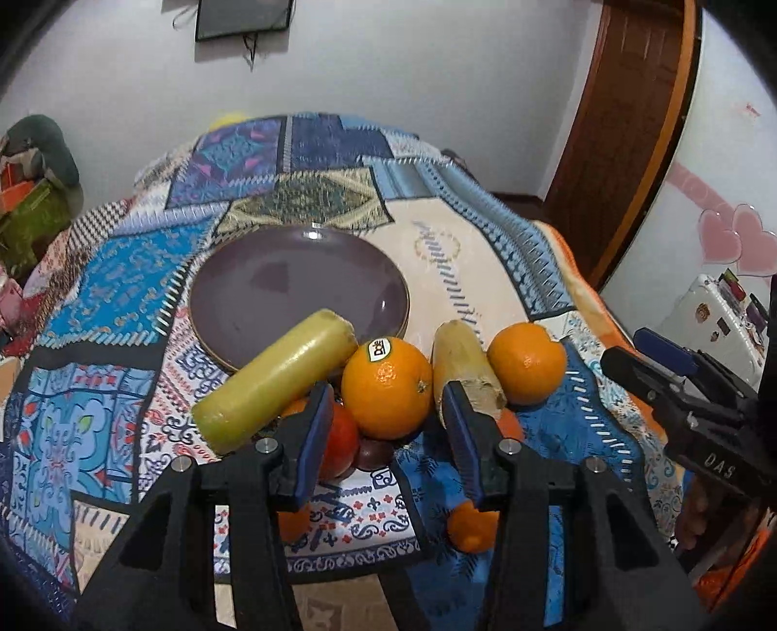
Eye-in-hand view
<question>In this gripper camera view, is the small orange at <387, 377> narrow enough to fit between fingers that open to 91 millimetres? Yes or no?</question>
<answer>yes</answer>
<question>Would carrying the colorful cloth at <346, 174> to the brown plate at <273, 277> move it farther from the camera or closer to the camera?</question>
<answer>closer</answer>
<question>The colorful cloth at <346, 174> is where the small orange at <387, 377> needs to go. Does it have to move closer to the camera or farther from the camera?</question>
<answer>farther</answer>
